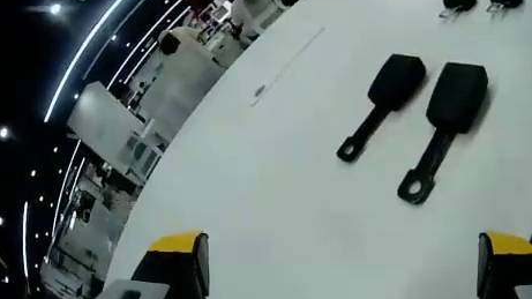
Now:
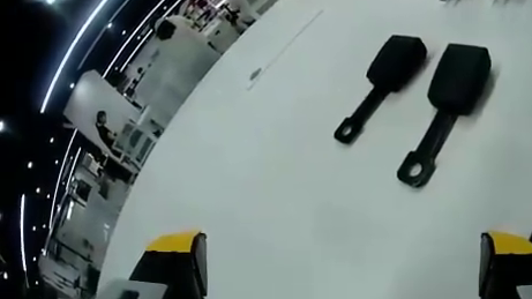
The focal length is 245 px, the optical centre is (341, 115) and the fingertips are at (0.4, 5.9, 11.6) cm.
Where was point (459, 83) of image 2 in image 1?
[457, 102]
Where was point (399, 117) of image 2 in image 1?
[399, 135]
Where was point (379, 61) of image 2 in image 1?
[379, 81]
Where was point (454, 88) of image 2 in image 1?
[452, 107]
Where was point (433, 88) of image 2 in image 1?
[431, 107]
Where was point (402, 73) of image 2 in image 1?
[401, 92]
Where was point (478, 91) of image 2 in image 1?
[475, 109]
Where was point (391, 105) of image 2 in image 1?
[392, 124]
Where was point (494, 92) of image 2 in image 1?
[491, 110]
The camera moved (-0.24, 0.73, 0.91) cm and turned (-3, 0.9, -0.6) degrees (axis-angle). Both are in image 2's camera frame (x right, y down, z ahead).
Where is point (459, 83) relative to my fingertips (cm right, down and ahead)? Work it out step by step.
Match in image 1: (457, 102)
Lens distortion: too large to triangulate
Depth ≈ 21.0 cm
Right of the camera ≈ 11.0 cm
Down from the camera ≈ -3.0 cm
From the fingertips = (right, down, depth) − fingertips = (11.0, -3.0, 21.0) − (0.4, 5.9, 11.6) = (10.6, -8.9, 9.4) cm
Is that point where the fingertips would close? no
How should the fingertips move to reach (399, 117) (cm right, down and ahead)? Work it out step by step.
Match in image 1: (399, 135)
Lens distortion: small
Without the rotation = (399, 135) rotated by (3, -0.9, 0.6) degrees = (395, 123)
Disparity in y = 123 − 117 = 6 px, too small to triangulate
Depth ≈ 26.1 cm
Right of the camera ≈ 6.3 cm
Down from the camera ≈ 0.1 cm
From the fingertips = (right, down, depth) − fingertips = (6.3, 0.1, 26.1) − (0.4, 5.9, 11.6) = (5.9, -5.8, 14.5) cm
Is that point where the fingertips would close? no
